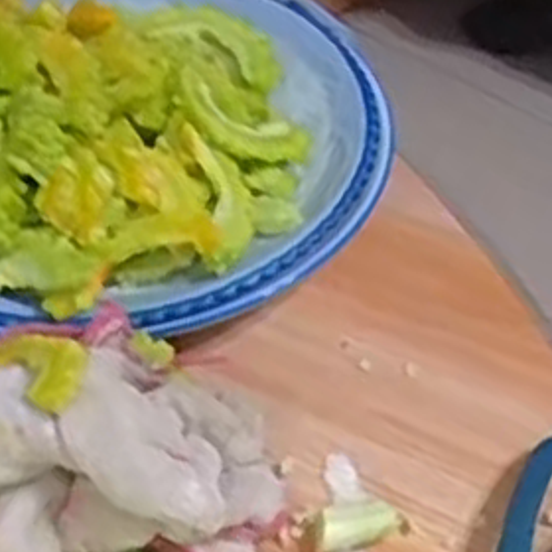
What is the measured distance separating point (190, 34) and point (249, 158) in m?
0.087

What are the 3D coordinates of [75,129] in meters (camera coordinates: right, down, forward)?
(-0.078, -0.057, 0.464)

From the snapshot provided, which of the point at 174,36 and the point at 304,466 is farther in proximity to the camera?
the point at 174,36

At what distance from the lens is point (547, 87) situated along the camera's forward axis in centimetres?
175.5

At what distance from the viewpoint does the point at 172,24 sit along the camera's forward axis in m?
0.559

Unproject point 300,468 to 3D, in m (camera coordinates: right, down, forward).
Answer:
(0.008, 0.069, 0.448)

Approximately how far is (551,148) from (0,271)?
51.31 inches

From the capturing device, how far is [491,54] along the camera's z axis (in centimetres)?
180.1

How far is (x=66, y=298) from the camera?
0.453 m

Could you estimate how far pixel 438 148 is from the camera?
179.2cm

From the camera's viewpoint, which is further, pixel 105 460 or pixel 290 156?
pixel 290 156

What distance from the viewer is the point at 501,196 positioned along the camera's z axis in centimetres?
176.3

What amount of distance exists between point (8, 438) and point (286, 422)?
0.124 meters

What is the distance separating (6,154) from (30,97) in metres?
0.024

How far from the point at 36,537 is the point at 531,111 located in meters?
1.407

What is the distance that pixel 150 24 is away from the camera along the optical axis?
55.5 centimetres

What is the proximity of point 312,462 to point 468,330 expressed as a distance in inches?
3.51

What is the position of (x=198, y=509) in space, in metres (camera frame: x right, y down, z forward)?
(-0.024, 0.071, 0.377)

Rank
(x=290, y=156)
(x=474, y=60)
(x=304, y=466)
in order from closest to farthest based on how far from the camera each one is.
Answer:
(x=304, y=466)
(x=290, y=156)
(x=474, y=60)

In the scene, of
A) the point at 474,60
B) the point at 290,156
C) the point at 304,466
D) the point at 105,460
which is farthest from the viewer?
the point at 474,60

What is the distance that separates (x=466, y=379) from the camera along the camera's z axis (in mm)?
475

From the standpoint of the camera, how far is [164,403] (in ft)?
1.349

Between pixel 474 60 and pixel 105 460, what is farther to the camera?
pixel 474 60
